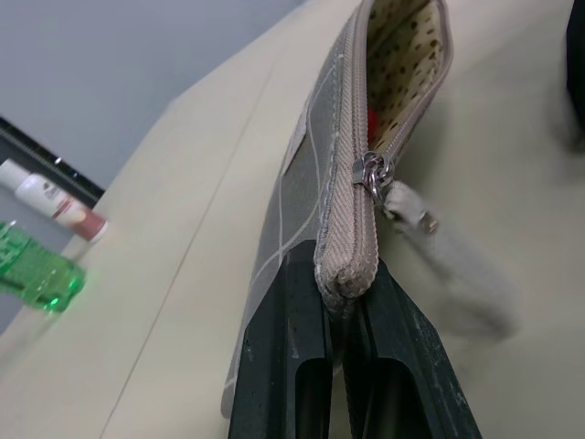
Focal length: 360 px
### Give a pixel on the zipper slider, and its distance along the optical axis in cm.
(370, 172), 7.8cm

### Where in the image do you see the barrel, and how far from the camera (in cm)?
This photo doesn't show any barrel.

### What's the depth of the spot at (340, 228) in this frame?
It's 7.1cm away.

